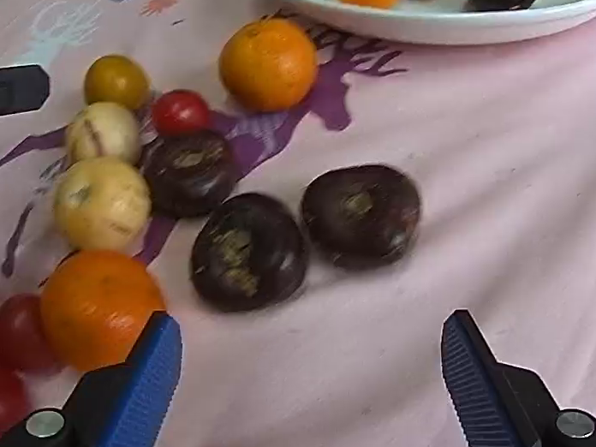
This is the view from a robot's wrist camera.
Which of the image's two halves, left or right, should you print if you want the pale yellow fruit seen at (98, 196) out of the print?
right
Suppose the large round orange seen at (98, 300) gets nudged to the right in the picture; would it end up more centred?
yes
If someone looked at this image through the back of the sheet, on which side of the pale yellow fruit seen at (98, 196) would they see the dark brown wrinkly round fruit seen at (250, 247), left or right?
left
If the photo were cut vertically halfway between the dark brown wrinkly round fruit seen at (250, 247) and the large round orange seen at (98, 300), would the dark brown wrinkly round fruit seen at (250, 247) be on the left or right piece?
right
